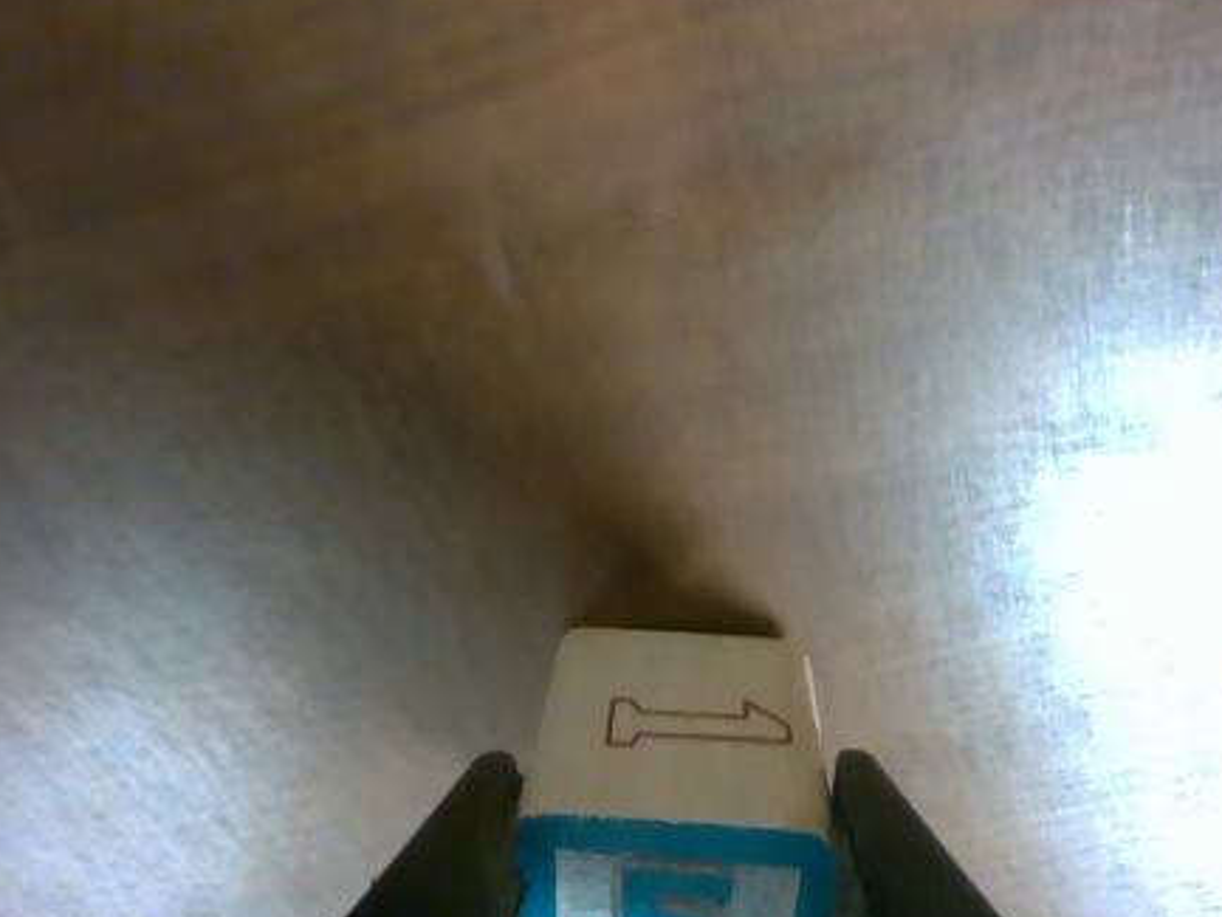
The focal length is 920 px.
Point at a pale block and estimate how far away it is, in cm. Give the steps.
Location: (673, 802)
Edges: (523, 802), (825, 802)
Apparent size = 825 − 523 = 302 px
True size ≈ 2.6 cm
Depth = focal length × true size ÷ apparent size = 920 × 2.6 ÷ 302 = 7.9 cm
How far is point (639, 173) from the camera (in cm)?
8.6
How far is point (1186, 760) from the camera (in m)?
0.127
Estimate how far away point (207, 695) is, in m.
0.112
